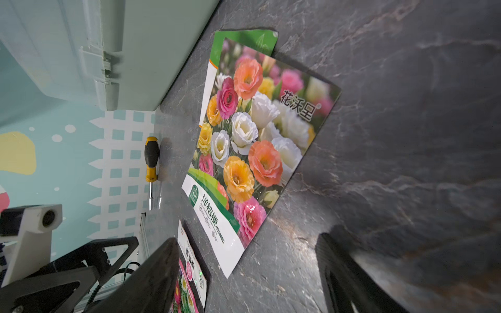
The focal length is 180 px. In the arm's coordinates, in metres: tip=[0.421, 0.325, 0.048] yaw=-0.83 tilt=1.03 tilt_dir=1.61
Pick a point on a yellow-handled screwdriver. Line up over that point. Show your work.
Yellow-handled screwdriver: pixel (152, 152)
Spot straight below the gripper: (288, 238)
Gap right in the picture ≈ -0.400 m
Gap up in the picture ≈ 0.088 m
Picture right, in the arm's axes = (cos(yaw), sin(yaw)) = (cos(-0.83), sin(-0.83)) = (0.675, -0.738)
Picture up, in the arm's axes = (-sin(yaw), cos(yaw)) = (0.738, 0.675)
Move = gap right · picture right + gap up · picture up = -0.400 · (0.675, -0.738) + 0.088 · (0.738, 0.675) = (-0.205, 0.355) m
Target = tip + move = (0.421, 0.325) + (-0.205, 0.355) = (0.216, 0.680) m
Length of the move = √((-0.205)² + 0.355²) = 0.410 m
Lined up before moving (within 0.02 m)? 0.410 ≥ 0.02, so no
